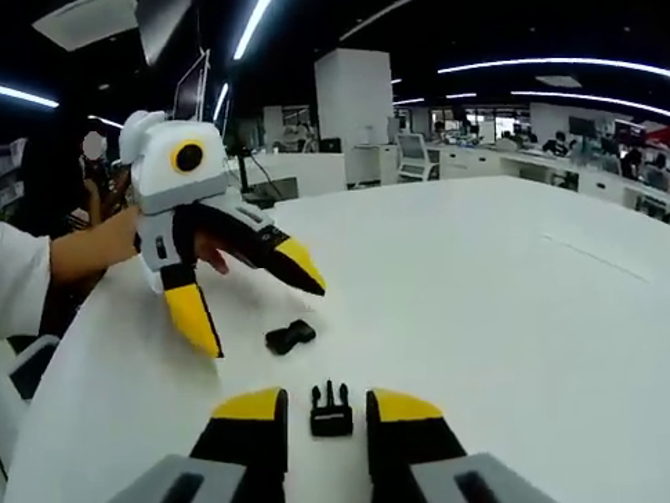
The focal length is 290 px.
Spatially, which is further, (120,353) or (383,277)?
(383,277)

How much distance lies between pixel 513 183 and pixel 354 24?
4.295 meters

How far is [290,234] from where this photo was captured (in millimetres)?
397

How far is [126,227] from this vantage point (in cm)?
22.9

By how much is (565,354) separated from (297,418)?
0.173 m

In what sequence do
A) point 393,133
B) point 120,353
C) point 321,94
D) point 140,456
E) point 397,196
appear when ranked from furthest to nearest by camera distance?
point 321,94 → point 393,133 → point 397,196 → point 120,353 → point 140,456

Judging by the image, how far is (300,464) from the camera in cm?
10.2

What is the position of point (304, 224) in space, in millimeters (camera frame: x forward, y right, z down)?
(437, -46, -41)

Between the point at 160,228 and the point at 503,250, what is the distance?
13.58 inches

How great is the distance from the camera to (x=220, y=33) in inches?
125.44

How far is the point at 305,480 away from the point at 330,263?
8.67 inches

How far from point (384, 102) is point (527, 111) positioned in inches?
112.26

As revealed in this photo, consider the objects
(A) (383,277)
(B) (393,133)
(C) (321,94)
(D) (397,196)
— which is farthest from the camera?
(C) (321,94)

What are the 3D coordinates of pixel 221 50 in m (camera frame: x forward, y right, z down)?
(3.752, -1.870, -3.430)

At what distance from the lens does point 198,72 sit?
0.647 meters

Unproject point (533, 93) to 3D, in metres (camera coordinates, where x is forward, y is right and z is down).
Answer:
(3.906, 3.754, -3.047)

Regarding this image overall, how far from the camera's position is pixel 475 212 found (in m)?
0.455

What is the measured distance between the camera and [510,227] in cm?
37.4

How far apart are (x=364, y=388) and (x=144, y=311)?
0.217m

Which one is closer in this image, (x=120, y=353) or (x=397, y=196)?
(x=120, y=353)

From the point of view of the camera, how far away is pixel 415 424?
8.4cm

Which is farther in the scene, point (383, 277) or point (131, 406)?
point (383, 277)

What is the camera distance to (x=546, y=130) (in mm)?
3997
